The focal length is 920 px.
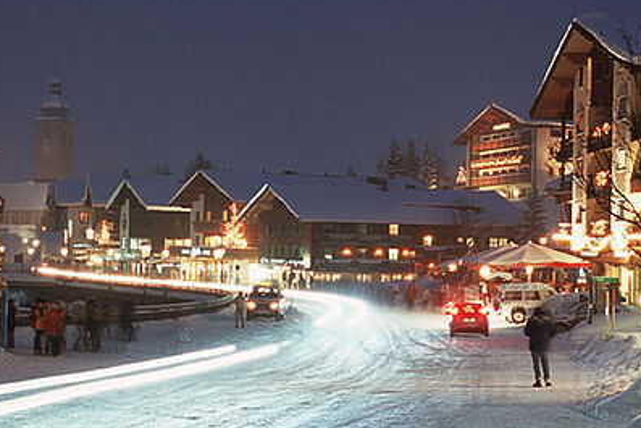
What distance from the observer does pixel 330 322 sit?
4183 cm

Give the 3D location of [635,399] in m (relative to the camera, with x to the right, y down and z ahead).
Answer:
(5.63, 3.33, 16.85)

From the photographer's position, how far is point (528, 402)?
18.1 metres

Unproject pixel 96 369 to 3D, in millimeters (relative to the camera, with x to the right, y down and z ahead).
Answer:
(-5542, 3832, 22468)

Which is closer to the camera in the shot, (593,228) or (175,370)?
(175,370)

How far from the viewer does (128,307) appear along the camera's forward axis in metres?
31.3

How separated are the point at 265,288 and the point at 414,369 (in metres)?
20.3

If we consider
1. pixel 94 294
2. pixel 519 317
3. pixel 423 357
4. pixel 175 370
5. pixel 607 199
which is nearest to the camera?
pixel 607 199

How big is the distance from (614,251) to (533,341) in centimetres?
2577

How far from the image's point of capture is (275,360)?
2592cm

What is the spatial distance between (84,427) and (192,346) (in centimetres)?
1542

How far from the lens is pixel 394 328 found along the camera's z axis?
3866cm

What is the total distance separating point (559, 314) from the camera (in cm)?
3850

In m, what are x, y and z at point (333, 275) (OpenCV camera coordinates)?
(1.07, 5.15, 77.46)

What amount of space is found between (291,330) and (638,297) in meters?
16.5

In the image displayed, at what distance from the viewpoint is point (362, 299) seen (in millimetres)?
60329

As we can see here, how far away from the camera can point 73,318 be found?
28.1m

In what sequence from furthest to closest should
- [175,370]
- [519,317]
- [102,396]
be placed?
[519,317], [175,370], [102,396]

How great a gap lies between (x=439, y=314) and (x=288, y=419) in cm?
3428

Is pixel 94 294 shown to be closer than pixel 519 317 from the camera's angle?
No

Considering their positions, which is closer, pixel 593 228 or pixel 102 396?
pixel 102 396

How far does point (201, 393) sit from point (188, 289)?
5156cm

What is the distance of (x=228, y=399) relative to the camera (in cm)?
1789
